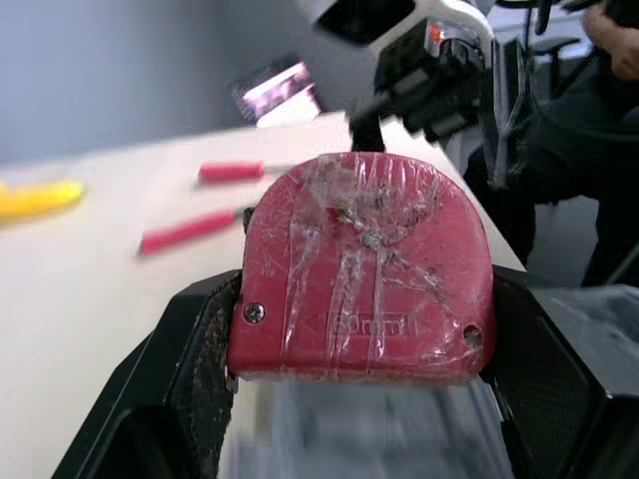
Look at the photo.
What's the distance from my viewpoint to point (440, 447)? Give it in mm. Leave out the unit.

200

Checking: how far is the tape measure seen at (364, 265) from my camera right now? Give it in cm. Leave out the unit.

8

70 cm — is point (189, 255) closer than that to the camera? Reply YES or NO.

YES.

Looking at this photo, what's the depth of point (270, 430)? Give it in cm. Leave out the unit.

22

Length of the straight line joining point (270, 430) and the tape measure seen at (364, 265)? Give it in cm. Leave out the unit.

18

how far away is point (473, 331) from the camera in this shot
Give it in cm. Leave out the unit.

8

